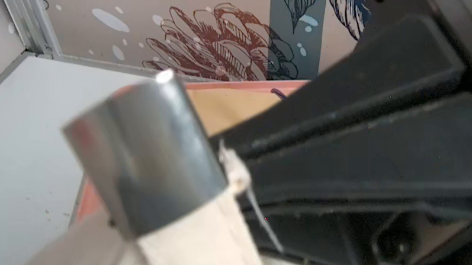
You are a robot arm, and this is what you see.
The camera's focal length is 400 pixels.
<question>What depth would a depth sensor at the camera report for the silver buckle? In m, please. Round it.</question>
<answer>0.07</answer>
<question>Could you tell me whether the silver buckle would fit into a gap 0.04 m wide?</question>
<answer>Yep.</answer>
